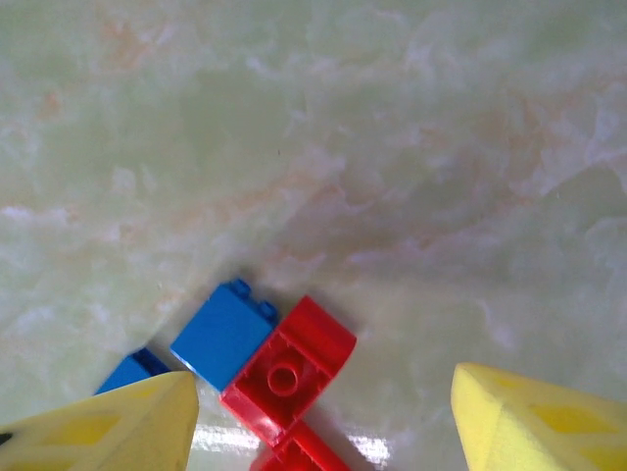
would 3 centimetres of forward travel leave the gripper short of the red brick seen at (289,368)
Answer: Yes.
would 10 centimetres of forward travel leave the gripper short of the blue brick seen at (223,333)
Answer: No.
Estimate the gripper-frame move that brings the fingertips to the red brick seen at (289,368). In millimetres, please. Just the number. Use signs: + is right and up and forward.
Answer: -13, -46, 54
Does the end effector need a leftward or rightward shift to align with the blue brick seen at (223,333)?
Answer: left
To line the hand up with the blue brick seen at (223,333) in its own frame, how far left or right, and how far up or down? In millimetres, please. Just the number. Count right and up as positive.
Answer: -43, -38
